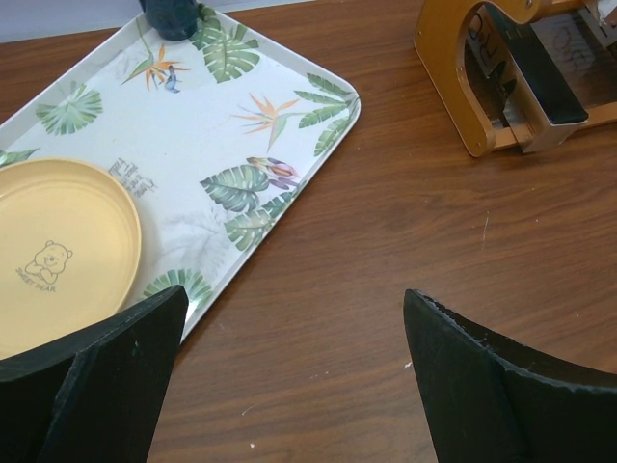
Placing a thin print of this photo face down on a lightbox and looking down through the paper, which side would the dark mug appear on: left or right?
Right
To open up the sideways distance to the dark mug, should the arm shift right or left as seen by the wrist camera?
Right
When the yellow plate at (69, 221) is dragged toward the photo's centre, which side of it leads, right or left?
Right
